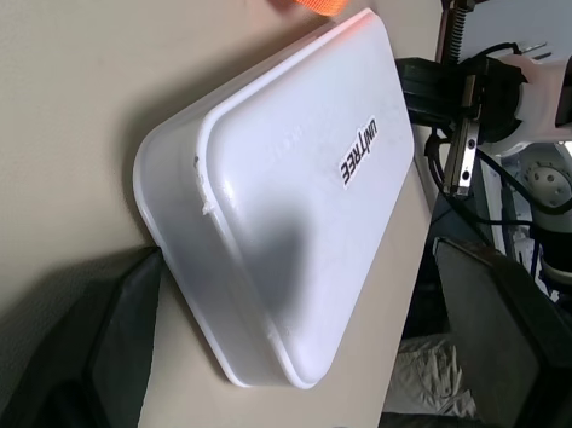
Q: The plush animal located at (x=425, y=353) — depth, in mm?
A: Plush animal not found.
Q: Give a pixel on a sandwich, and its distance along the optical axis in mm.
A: Sandwich not found.
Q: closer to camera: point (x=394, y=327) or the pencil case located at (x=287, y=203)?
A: The pencil case located at (x=287, y=203).
